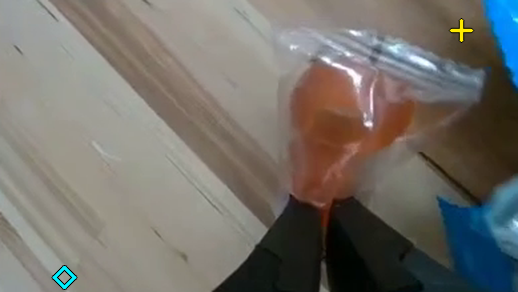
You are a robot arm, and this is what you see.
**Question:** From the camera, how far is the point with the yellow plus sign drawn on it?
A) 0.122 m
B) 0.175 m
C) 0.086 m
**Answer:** C

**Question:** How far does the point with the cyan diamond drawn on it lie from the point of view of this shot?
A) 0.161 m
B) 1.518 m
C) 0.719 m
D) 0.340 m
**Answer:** A

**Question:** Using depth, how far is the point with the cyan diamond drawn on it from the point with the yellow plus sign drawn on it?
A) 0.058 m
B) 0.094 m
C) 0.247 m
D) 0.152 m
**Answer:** D

